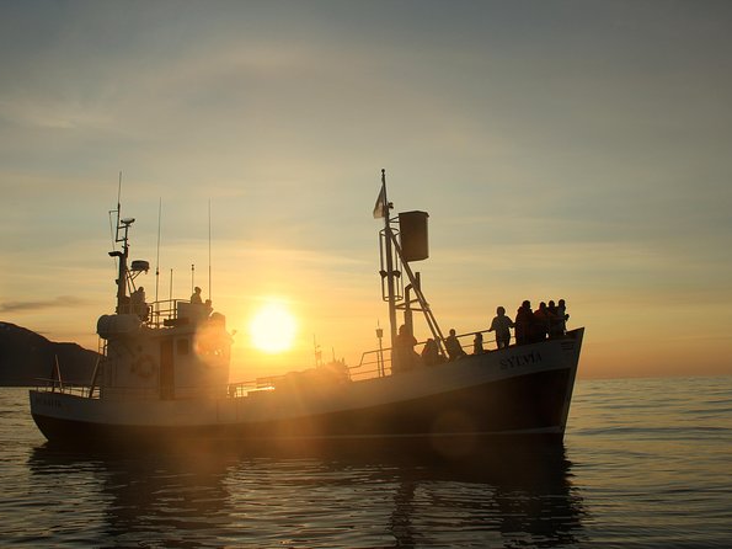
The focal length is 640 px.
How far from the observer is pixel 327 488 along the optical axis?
618 inches

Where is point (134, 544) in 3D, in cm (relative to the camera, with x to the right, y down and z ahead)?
(-389, 455, 1075)

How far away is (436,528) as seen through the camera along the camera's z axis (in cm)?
1137

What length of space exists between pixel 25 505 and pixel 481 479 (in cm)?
1094

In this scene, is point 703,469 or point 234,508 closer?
point 234,508

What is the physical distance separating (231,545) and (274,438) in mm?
13346

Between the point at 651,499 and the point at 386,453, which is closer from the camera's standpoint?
the point at 651,499

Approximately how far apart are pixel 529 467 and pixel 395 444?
533 centimetres

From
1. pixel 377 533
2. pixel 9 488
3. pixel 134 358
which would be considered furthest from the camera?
pixel 134 358

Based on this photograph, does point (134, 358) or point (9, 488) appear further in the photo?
point (134, 358)

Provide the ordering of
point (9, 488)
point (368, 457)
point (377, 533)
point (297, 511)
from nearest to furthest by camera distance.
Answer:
point (377, 533) → point (297, 511) → point (9, 488) → point (368, 457)

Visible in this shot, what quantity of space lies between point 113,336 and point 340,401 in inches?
448

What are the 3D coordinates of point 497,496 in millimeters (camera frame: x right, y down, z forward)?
(2876, 4860, 14148)

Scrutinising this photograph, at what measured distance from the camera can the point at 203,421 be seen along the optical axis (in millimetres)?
24808

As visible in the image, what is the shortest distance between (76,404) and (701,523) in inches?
970

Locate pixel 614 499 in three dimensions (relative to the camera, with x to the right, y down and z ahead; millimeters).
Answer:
(5392, 4879, 14100)

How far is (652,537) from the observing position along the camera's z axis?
35.3 ft

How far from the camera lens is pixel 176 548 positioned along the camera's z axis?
408 inches

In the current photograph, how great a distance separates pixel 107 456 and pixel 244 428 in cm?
595

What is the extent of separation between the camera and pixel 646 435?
29.3m

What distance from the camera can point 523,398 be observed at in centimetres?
2114

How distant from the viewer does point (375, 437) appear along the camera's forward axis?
22416mm

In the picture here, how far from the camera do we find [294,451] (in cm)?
2339
